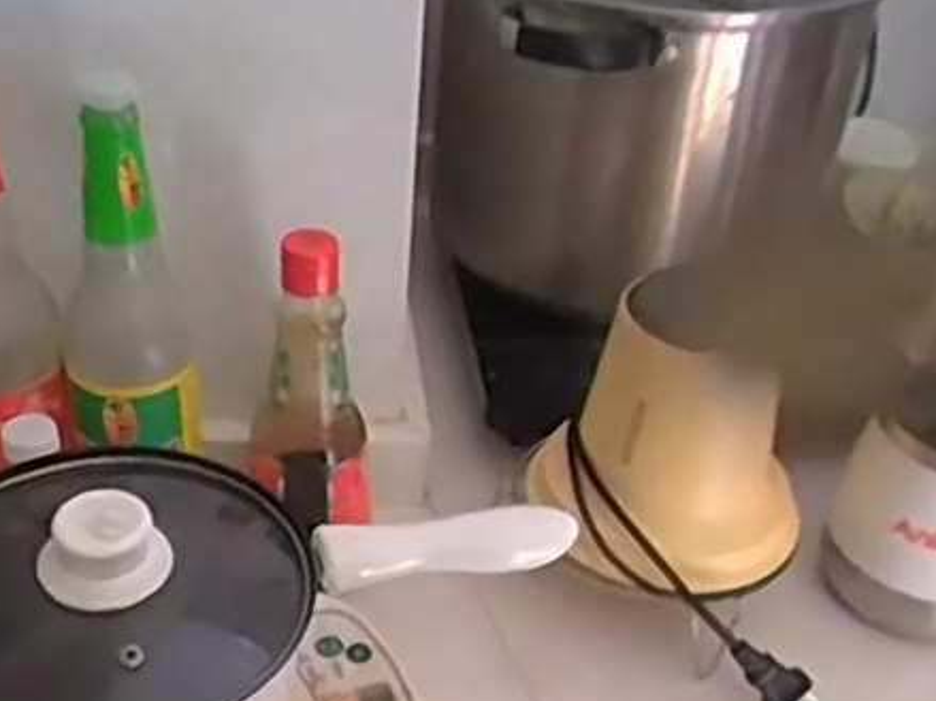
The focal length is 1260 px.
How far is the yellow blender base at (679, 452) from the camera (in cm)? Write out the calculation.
Edge pixels: (662, 271), (662, 587)
Real size ≈ 16.9 cm
Size in pixels = 587 - 271 = 316 px
Depth = focal length * real size / size in pixels = 1260 * 16.9 / 316 = 67.4 cm
